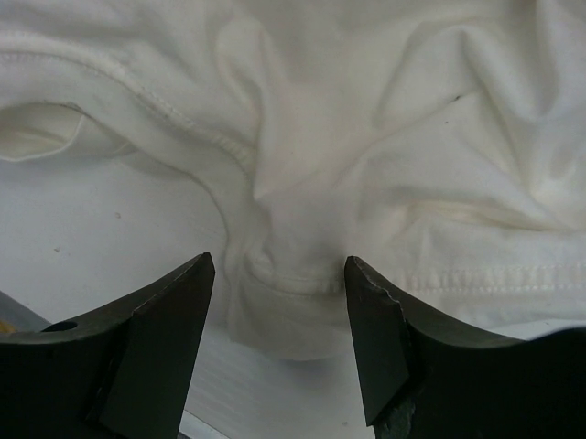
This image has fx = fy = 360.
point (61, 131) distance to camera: 16.3 cm.
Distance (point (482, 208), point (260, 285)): 9.6 cm.
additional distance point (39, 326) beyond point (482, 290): 5.0 cm.
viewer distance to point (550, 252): 14.0 cm.
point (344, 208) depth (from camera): 14.5 cm.
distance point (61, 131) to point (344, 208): 13.4 cm.
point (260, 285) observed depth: 15.1 cm.
